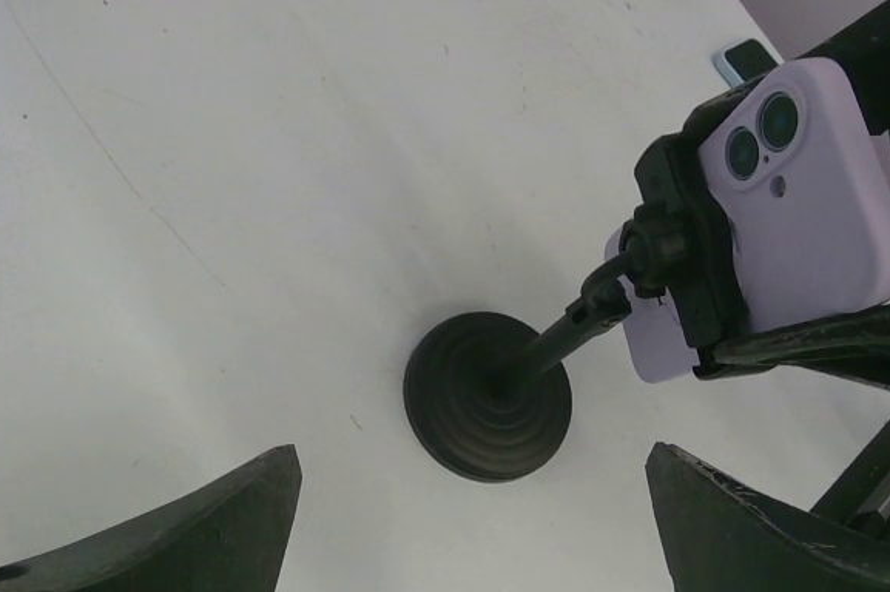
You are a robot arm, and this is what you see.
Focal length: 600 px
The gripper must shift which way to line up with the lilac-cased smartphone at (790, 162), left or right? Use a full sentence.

Relative to my fingers, the lilac-cased smartphone at (790, 162) is on my right.

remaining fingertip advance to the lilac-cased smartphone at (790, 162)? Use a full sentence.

The fingertips would draw even with the lilac-cased smartphone at (790, 162) after a forward move of 0.080 meters.

